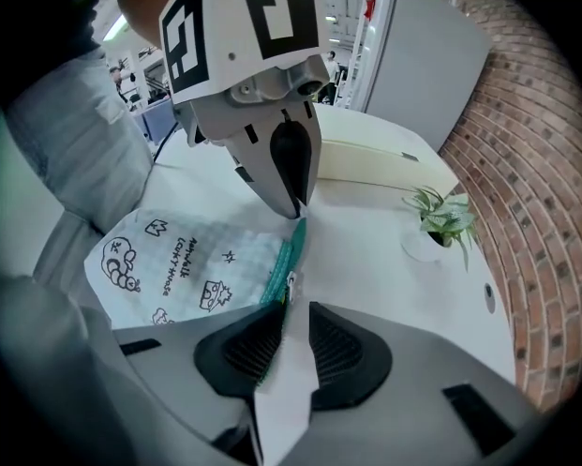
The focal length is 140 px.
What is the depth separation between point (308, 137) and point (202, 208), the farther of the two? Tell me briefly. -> By about 5.2 centimeters.
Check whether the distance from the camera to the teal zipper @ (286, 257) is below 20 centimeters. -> Yes.
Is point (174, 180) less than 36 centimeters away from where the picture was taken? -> Yes.
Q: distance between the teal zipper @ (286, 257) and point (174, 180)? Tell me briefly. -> That's roughly 24.0 centimeters.
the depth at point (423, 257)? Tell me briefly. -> Around 14.2 centimeters.
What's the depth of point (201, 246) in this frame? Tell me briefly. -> 10.6 centimeters or so.
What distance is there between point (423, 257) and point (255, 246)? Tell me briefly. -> Close to 20.5 centimeters.
